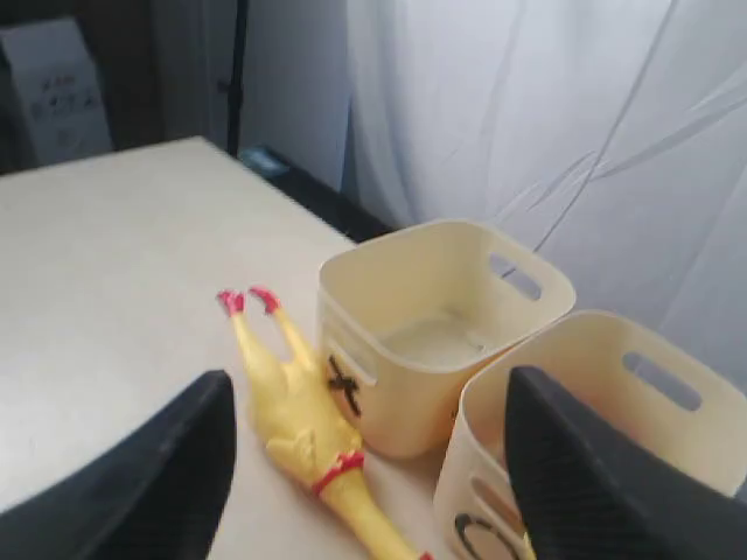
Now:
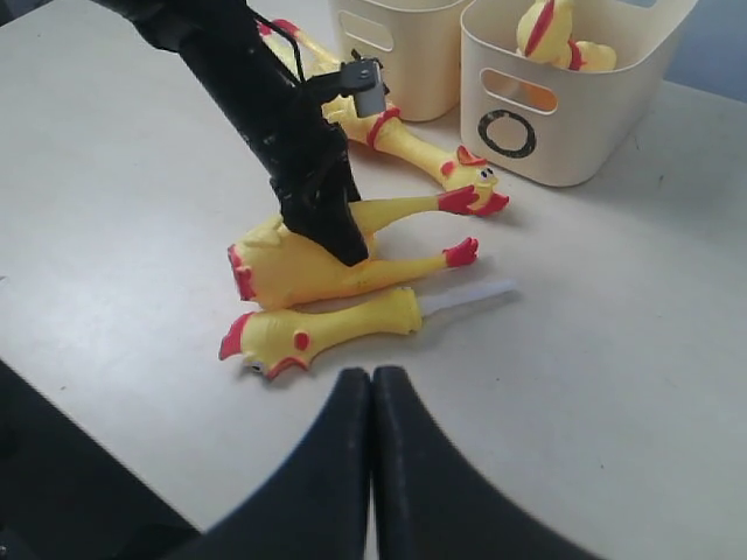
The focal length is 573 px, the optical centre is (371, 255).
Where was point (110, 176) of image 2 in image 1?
out of view
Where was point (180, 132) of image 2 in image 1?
[100, 387]
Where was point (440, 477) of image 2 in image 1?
on the gripper
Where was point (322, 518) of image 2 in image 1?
on the gripper
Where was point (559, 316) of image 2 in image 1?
out of view
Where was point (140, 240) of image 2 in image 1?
out of view
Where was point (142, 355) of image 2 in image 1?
out of view
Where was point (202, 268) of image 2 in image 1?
out of view
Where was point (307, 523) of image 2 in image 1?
on the gripper
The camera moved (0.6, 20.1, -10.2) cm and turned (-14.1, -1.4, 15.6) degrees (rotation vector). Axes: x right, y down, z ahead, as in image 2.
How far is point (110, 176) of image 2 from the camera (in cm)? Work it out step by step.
In image 1: out of view, so can't triangulate
Depth by eye ≈ 65.4 cm
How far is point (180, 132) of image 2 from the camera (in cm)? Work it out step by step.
In image 1: (100, 387)
Lens distortion: small
Without the rotation = (100, 387) rotated by (14.1, 1.4, -15.6) degrees = (152, 307)
Shift in y = 307 - 132 = 175 px
Pixels from centre = 307 - 255 = 52 px
Depth = (focal length * move down - pixels from centre * move ahead) / shift = (573 * 20.1 - 52 * (-10.2)) / 175 = (11517.3 - (-530.4)) / 175 = 12047.7 / 175 = 68.8 cm
